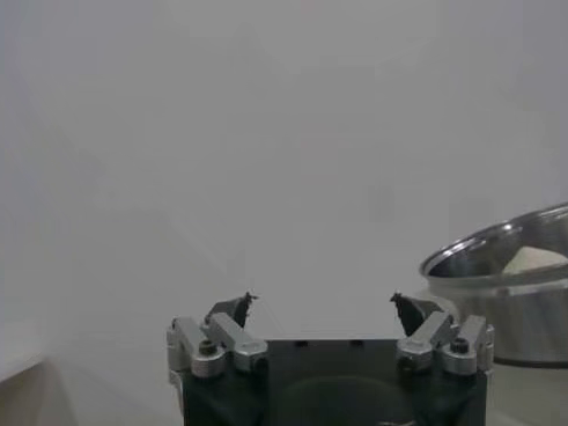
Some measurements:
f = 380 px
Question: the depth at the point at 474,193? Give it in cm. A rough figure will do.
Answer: 65cm

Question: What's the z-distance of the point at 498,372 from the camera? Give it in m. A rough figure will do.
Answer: 0.29m

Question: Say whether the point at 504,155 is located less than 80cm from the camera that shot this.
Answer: yes

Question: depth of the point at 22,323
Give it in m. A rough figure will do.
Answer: 0.69m

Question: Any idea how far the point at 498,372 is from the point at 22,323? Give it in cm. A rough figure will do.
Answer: 75cm

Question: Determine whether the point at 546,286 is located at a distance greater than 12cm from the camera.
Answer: yes

